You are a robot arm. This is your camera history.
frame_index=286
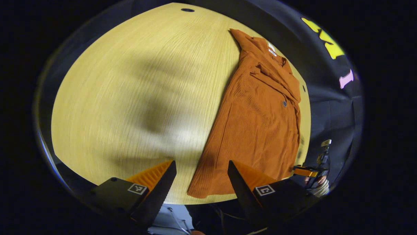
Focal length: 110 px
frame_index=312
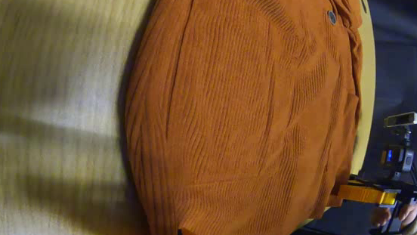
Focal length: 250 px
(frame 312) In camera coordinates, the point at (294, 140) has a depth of 23.7 cm.
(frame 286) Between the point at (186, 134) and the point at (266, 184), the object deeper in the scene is the point at (186, 134).
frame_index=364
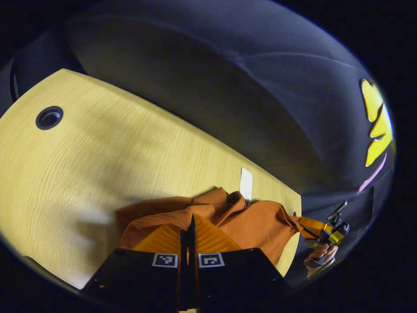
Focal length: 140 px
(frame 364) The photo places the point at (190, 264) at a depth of 6.3 cm.
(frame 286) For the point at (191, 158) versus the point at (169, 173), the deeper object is the point at (191, 158).
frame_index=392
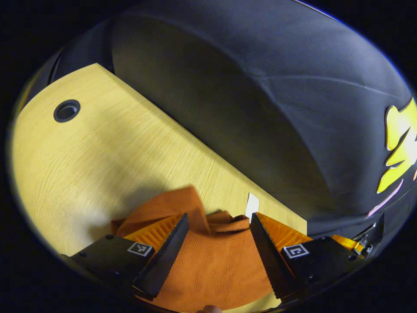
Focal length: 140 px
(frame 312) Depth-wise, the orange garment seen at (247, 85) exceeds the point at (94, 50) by 6.8 cm.
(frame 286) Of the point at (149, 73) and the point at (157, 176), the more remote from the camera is the point at (149, 73).
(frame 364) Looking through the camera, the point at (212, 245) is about 8.4 cm away.
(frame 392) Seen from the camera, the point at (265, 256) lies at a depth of 7.4 cm.
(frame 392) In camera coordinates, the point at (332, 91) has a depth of 10.0 cm.
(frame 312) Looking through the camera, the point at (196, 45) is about 13.9 cm away.
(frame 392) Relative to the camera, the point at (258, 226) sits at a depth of 10.9 cm.
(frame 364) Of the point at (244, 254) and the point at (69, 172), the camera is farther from the point at (69, 172).
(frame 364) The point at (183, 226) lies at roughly 11.5 cm from the camera.
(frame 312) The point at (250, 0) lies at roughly 16.6 cm from the camera.
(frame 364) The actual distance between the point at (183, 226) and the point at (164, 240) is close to 3.0 cm.
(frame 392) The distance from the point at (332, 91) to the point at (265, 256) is 21.5 cm.
